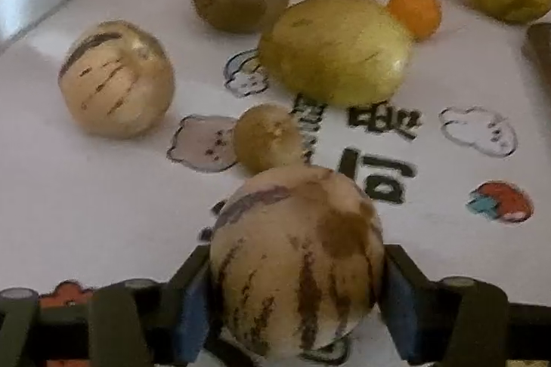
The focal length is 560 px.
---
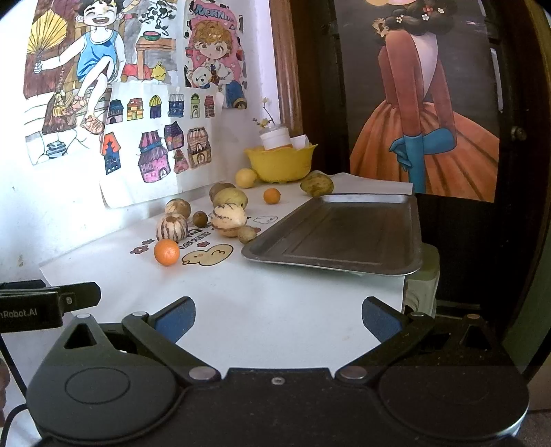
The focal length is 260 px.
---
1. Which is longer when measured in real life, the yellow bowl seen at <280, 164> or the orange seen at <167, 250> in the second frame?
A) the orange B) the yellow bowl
B) the yellow bowl
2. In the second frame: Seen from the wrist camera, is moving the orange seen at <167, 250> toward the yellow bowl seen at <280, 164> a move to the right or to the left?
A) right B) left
A) right
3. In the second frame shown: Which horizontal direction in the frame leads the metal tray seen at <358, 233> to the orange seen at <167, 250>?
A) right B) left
B) left
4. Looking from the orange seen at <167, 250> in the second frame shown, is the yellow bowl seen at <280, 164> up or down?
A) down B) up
B) up
